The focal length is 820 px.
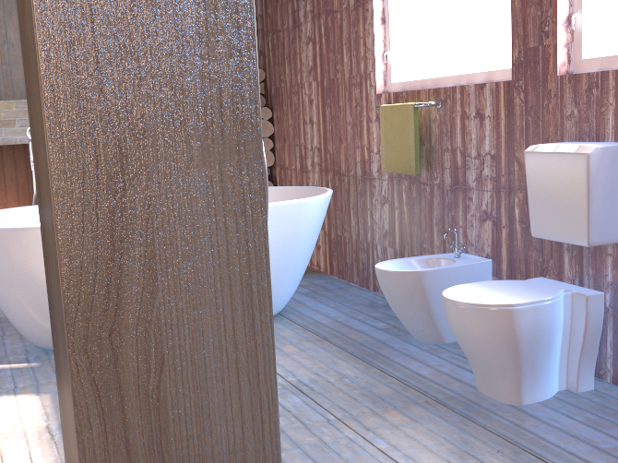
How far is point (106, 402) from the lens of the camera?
3.16ft

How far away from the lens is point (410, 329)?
149 inches

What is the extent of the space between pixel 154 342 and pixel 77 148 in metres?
0.25

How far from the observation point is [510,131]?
11.7ft

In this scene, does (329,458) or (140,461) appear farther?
(329,458)

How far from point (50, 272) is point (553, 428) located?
211 cm

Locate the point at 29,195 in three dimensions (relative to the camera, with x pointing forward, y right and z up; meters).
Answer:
(7.20, -2.49, 0.32)

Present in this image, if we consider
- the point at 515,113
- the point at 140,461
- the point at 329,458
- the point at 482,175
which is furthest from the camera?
the point at 482,175

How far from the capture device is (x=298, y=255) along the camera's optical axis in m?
4.23

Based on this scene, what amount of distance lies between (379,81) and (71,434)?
387cm

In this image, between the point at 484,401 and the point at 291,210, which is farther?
the point at 291,210

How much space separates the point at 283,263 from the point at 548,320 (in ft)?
5.30

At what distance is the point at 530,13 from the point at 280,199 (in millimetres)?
2005

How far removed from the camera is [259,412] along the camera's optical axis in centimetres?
104

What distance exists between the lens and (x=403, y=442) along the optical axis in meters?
2.66

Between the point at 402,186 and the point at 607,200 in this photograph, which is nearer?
the point at 607,200

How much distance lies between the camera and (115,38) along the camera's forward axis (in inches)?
36.3

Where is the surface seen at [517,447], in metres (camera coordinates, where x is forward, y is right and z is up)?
(2.58, 0.66, -0.68)

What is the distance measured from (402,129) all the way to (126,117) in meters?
3.39

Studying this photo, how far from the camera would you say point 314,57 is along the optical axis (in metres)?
5.43

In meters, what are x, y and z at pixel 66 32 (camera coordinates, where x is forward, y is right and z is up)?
(0.90, -0.27, 0.22)

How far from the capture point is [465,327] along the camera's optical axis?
9.54 ft

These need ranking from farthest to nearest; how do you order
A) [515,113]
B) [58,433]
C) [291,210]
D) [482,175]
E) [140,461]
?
[291,210] → [482,175] → [515,113] → [58,433] → [140,461]
